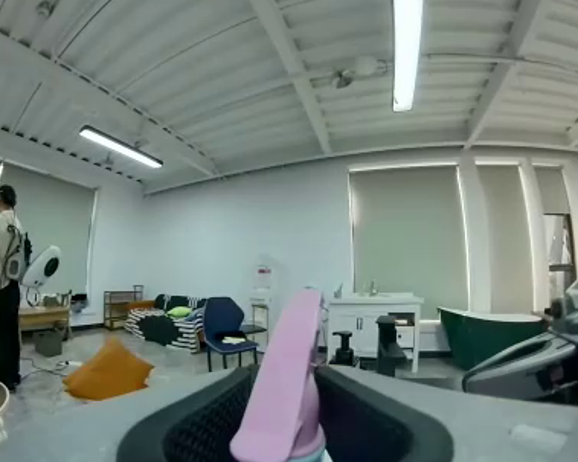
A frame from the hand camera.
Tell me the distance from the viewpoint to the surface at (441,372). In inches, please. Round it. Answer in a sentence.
From the lens, the surface at (441,372) is about 75 in away.

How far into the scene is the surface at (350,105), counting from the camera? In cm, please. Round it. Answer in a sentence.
The surface at (350,105) sits 255 cm from the camera.

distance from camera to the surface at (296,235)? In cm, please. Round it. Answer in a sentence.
In camera coordinates, the surface at (296,235) has a depth of 337 cm.

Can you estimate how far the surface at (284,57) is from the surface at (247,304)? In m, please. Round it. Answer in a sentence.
Measured in 3D, the distance from the surface at (247,304) to the surface at (284,57) is 3.10 m.

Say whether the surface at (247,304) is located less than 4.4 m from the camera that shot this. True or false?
True.

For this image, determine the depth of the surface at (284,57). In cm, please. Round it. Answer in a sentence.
Looking through the camera, the surface at (284,57) is about 169 cm away.

